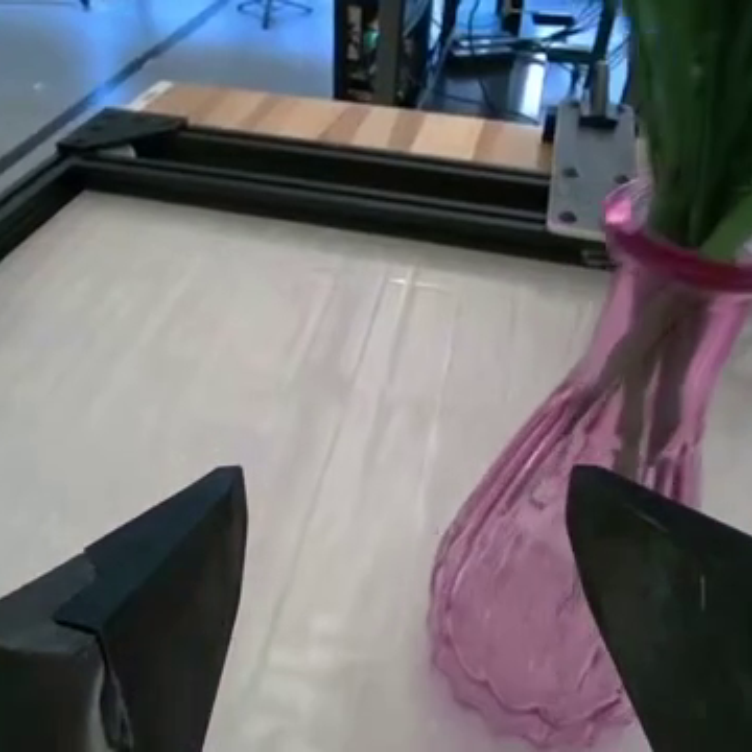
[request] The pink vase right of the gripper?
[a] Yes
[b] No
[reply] [a]
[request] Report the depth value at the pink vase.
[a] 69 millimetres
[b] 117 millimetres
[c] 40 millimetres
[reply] [b]
